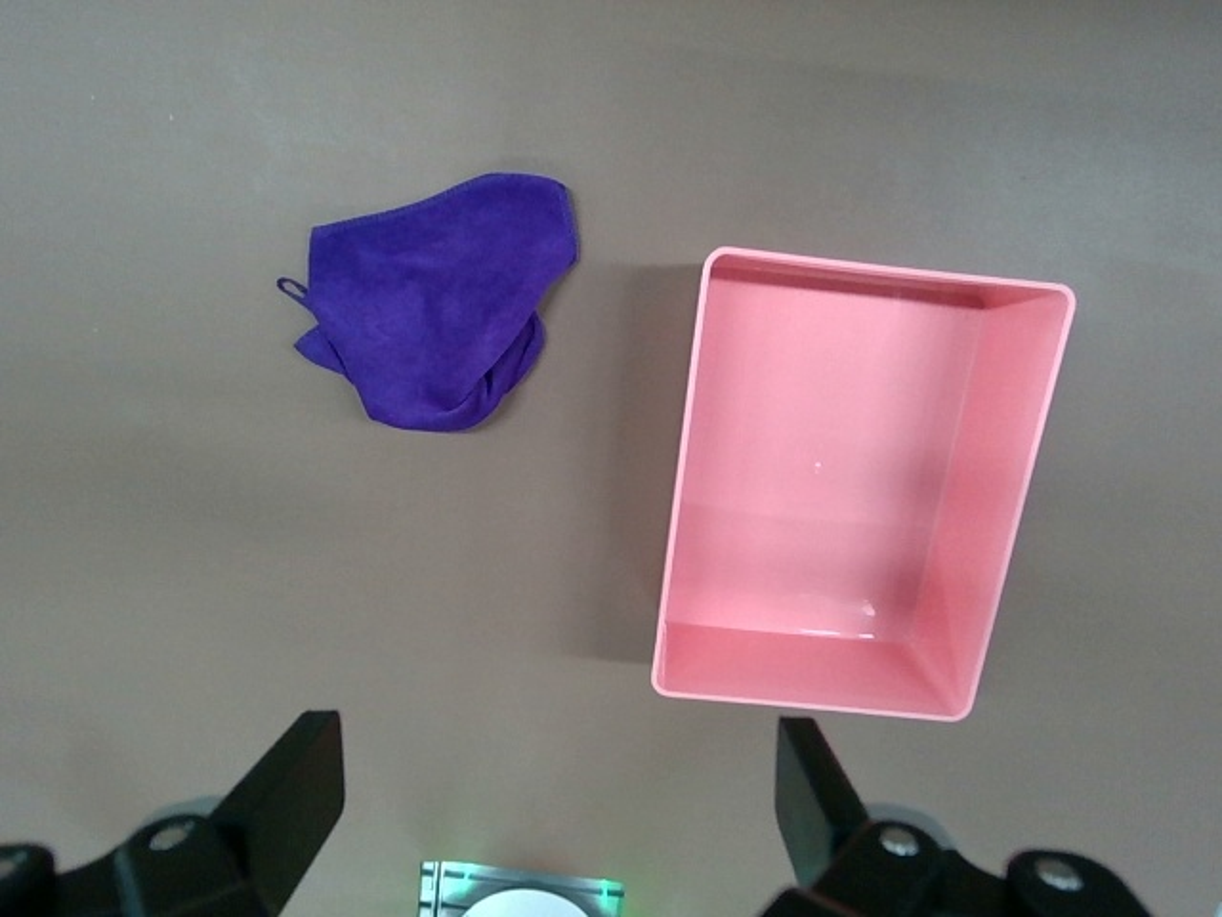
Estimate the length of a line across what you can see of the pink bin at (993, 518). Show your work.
True span ≈ 25.0 cm
Edges: (678, 467), (1021, 510)
Span in the image = √((1021 − 678)² + (510 − 467)²) = 346 px
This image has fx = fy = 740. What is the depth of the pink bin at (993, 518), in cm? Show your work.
Distance from the camera = focal length × true span / span in the image = 740 × 25.0 / 346 = 53.5 cm
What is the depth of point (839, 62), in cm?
52.5
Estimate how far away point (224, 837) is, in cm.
11.0
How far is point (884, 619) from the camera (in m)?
0.636
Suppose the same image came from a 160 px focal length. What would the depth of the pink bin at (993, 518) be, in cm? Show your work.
Distance from the camera = focal length × true span / span in the image = 160 × 25.0 / 346 = 11.6 cm
